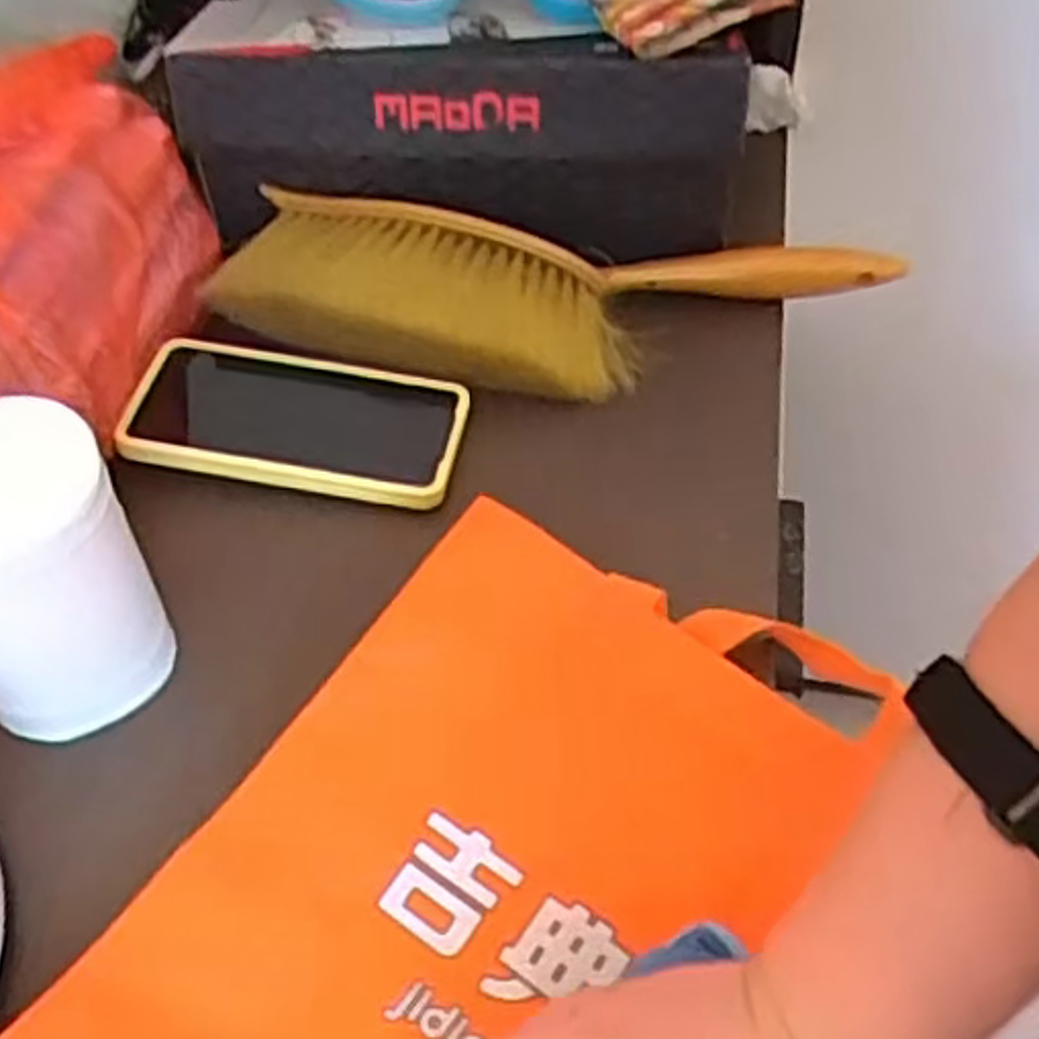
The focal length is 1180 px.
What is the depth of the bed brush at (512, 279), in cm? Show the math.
Opposite edges: (262, 195), (908, 266)
Physical span across the view ≈ 36.4 cm
Span in pixels = sqrt((908 - 262)^2 + (266 - 195)^2) = 650 px
Distance from the camera = focal length * physical span / span in pixels = 1180 * 36.4 / 650 = 66.1 cm
